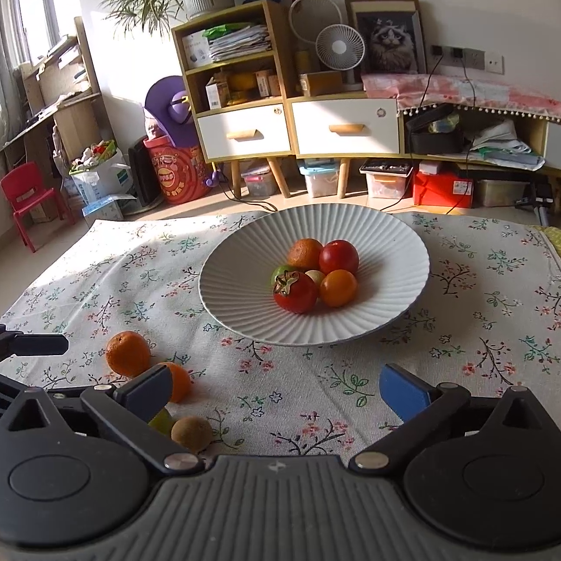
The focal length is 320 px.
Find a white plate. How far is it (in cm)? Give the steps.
Location: (235, 293)
Edges: (199, 285), (428, 264)
Size in pixels = √((428 - 199)² + (285 - 264)²) = 230 px
Real size ≈ 20.4 cm
Distance from the camera = focal length × real size / size in pixels = 320 × 20.4 / 230 = 28.4 cm
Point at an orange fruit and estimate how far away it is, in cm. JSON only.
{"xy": [127, 352], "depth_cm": 25.8}
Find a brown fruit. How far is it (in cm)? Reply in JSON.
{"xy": [192, 432], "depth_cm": 19.4}
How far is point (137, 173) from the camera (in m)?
1.33
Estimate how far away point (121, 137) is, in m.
1.59
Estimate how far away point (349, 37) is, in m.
0.84
